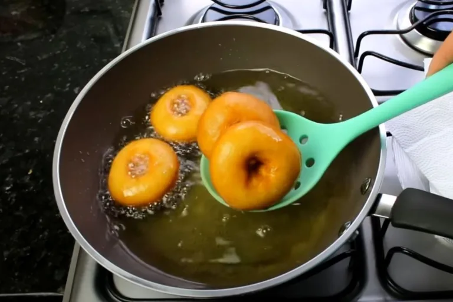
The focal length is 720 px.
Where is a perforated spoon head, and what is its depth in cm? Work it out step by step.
Position in the image: (308, 149)
Endpoints: (210, 194), (335, 138)
Size in the image = √((335 - 210)² + (194 - 138)²) = 137 px
Actual size ≈ 12.2 cm
Distance from the camera = focal length × actual size / size in the image = 720 × 12.2 / 137 = 64.1 cm
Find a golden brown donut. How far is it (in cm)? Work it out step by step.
Position in the image: (254, 166)
Endpoints: (214, 187), (294, 143)
Size in the image = √((294 - 214)² + (187 - 143)²) = 91 px
Actual size ≈ 7.5 cm
Distance from the camera = focal length × actual size / size in the image = 720 × 7.5 / 91 = 59.3 cm
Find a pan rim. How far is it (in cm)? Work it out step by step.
Position in the image: (231, 289)
Endpoints: (56, 197), (384, 155)
Size in the image = √((384 - 56)² + (197 - 155)²) = 331 px
Actual size ≈ 25.4 cm
Distance from the camera = focal length × actual size / size in the image = 720 × 25.4 / 331 = 55.3 cm
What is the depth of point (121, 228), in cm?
65.1
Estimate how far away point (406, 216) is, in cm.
53.5
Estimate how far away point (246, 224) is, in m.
0.643
